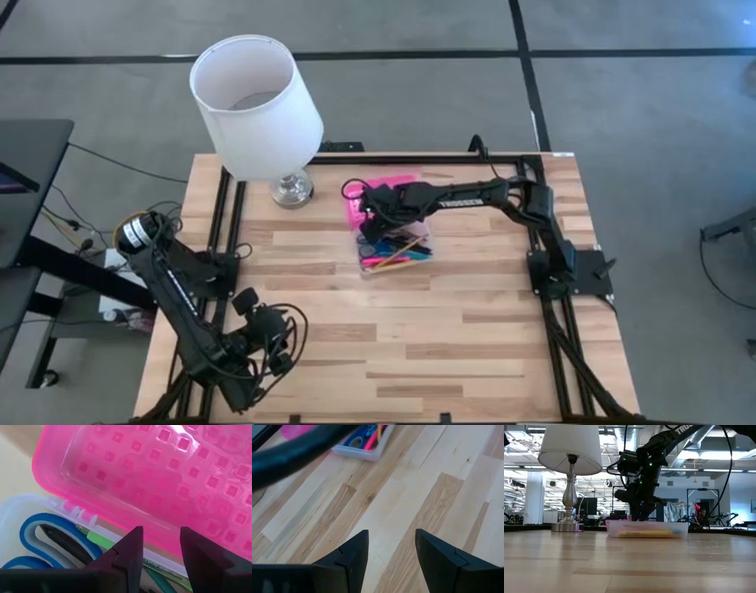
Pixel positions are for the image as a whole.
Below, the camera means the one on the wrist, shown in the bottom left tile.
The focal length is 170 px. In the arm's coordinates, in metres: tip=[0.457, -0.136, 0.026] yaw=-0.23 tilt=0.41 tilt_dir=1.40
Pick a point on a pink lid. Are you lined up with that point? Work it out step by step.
Pink lid: pixel (188, 469)
Spot straight below the gripper: (159, 528)
Offset right in the picture: about 0.023 m
Offset up in the picture: about 0.047 m
Picture right, in the arm's axes = (cos(yaw), sin(yaw)) = (cos(-0.23), sin(-0.23)) = (0.974, -0.228)
Picture up, in the arm's axes = (-sin(yaw), cos(yaw)) = (0.228, 0.974)
Move = offset right * picture right + offset up * picture up = 0.023 * (0.974, -0.228) + 0.047 * (0.228, 0.974) = (0.033, 0.041) m
New position = tip + move = (0.457, -0.136) + (0.033, 0.041) = (0.490, -0.095) m
Length of the move = sqrt(0.033^2 + 0.041^2) = 0.053 m
Lined up (within 0.02 m)? 0.053 >= 0.02, so no
